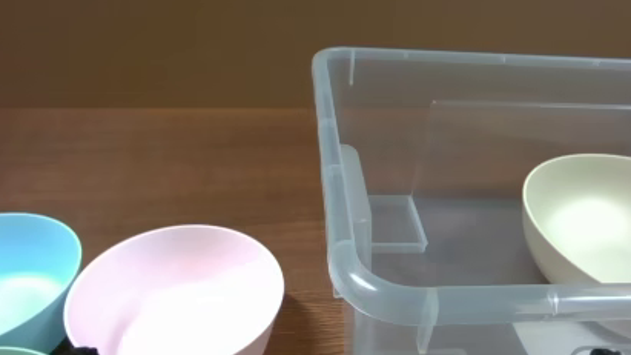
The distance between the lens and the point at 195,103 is 24.1 in.
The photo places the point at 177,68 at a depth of 23.2 in.
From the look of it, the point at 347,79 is 15.1 in from the camera.
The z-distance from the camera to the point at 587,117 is 16.1 in.
